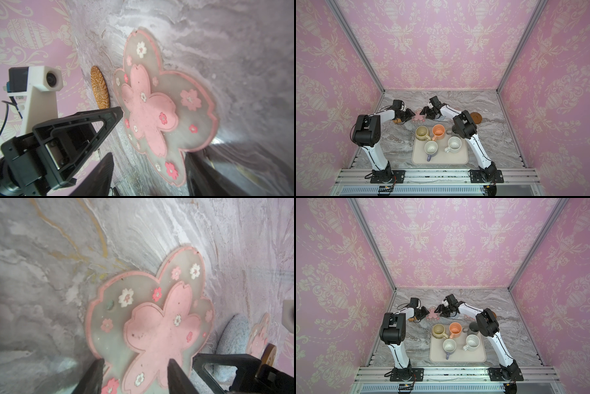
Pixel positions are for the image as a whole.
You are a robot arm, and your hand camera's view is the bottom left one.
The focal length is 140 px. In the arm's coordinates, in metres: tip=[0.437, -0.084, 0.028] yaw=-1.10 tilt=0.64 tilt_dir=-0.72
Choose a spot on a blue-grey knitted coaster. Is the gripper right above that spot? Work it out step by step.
Blue-grey knitted coaster: at (236, 332)
Where the gripper would land: (122, 354)
Gap right in the image ~ 0.195 m
Gap up in the image ~ -0.049 m (as if seen from straight overhead; perspective puts the point's pixel above the landing spot)
Image right, in the arm's axes = (cos(yaw), sin(yaw)) = (cos(-1.10), sin(-1.10)) = (0.454, -0.891)
Image up, in the arm's axes = (-sin(yaw), cos(yaw)) = (0.891, 0.454)
Move = gap right * image right + gap up * image up = 0.195 * (0.454, -0.891) + (-0.049) * (0.891, 0.454) = (0.045, -0.196) m
Target = tip + move = (0.437, -0.084) + (0.045, -0.196) = (0.482, -0.280) m
Distance to move = sqrt(0.045**2 + (-0.196)**2) = 0.201 m
Lined up (within 0.02 m)? 0.201 >= 0.02, so no
